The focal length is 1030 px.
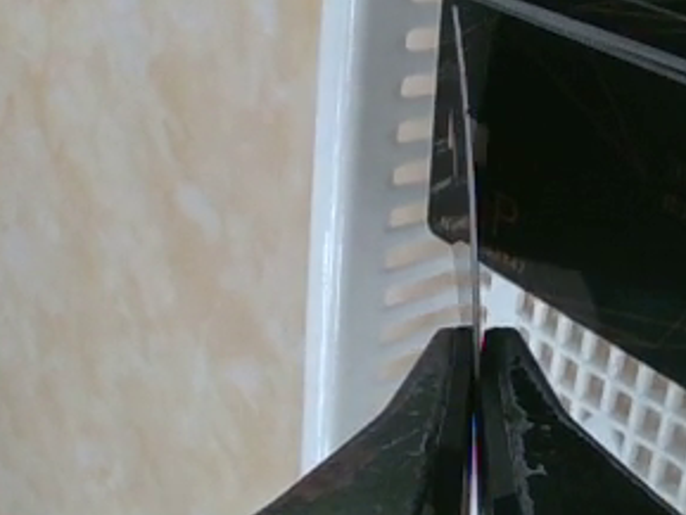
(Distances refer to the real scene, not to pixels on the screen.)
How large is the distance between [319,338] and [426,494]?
0.14m

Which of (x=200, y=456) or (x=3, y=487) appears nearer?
(x=200, y=456)

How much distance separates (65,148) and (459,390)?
0.33 meters

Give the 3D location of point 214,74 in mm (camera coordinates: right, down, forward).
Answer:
(-37, -55, 313)

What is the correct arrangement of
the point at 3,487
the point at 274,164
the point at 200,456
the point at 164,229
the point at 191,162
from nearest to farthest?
the point at 274,164 → the point at 191,162 → the point at 164,229 → the point at 200,456 → the point at 3,487

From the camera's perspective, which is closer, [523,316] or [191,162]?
[523,316]

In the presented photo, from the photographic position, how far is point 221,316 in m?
0.35

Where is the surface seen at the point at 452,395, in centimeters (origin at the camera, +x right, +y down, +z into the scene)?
(1.2, 1.5, 11.3)

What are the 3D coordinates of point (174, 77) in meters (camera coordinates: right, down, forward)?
(-0.051, -0.057, 0.332)

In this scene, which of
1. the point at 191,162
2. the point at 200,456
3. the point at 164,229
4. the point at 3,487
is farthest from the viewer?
the point at 3,487

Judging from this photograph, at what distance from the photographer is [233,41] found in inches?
11.81

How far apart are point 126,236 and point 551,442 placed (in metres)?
0.31

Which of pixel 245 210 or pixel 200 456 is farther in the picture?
pixel 200 456

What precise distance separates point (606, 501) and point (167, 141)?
0.28m

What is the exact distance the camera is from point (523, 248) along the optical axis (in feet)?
0.65

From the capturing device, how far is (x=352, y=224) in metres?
0.21

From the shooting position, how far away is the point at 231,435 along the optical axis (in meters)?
0.37

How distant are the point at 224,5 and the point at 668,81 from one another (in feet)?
0.55

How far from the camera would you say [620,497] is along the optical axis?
0.09 meters

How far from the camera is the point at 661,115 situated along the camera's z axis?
0.16m

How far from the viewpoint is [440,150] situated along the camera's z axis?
209mm

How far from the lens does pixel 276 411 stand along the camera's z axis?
1.118 ft

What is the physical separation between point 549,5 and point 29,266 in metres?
0.34
